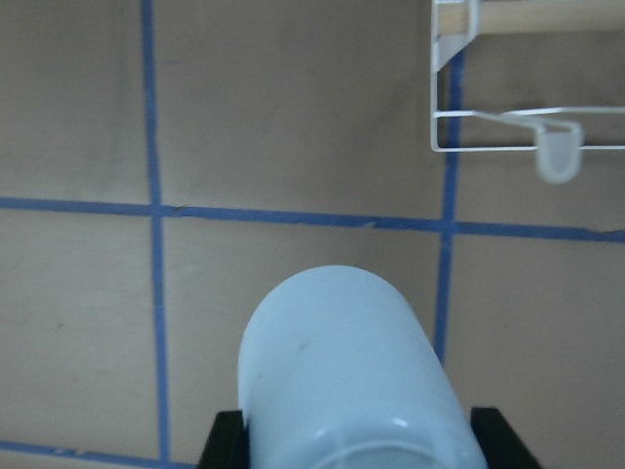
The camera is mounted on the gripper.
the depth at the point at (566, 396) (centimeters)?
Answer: About 43.8 cm from the camera.
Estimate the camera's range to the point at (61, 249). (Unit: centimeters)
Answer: It's roughly 47.7 cm from the lens.
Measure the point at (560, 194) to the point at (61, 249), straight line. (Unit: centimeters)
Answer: 41.3 cm
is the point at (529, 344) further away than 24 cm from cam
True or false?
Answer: true
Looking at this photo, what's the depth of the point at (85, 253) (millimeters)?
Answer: 474 mm, roughly.
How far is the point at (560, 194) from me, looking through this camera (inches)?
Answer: Depth: 16.1 in.
